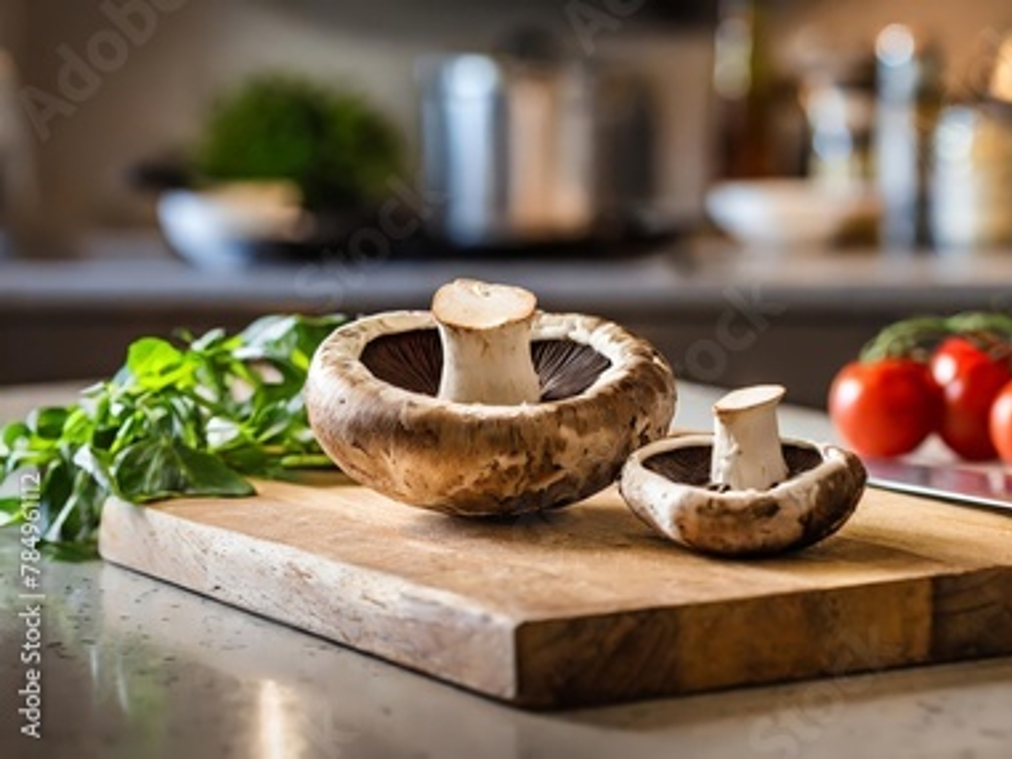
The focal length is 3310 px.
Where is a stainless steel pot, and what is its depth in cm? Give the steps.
Location: (524, 147)
Edges: (423, 141), (646, 149)
Apparent span = √((646 − 423)² + (149 − 141)²) = 223 px
Real span ≈ 17.6 cm
Distance from the camera = focal length × real span ÷ apparent span = 3310 × 17.6 ÷ 223 = 261.2 cm
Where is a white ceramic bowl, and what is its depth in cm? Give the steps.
Location: (787, 210)
Edges: (707, 210), (875, 210)
Apparent span = 875 − 707 = 168 px
Real span ≈ 13.5 cm
Distance from the camera = focal length × real span ÷ apparent span = 3310 × 13.5 ÷ 168 = 266.0 cm
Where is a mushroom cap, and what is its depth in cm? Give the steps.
Location: (479, 436)
Edges: (309, 415), (670, 415)
Apparent span = 670 − 309 = 361 px
Real span ≈ 12.3 cm
Distance from the camera = focal length × real span ÷ apparent span = 3310 × 12.3 ÷ 361 = 112.8 cm
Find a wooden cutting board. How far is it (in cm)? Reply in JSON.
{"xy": [652, 593], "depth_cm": 104.1}
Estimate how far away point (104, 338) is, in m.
2.319
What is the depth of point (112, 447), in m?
1.210
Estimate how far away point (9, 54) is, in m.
2.752
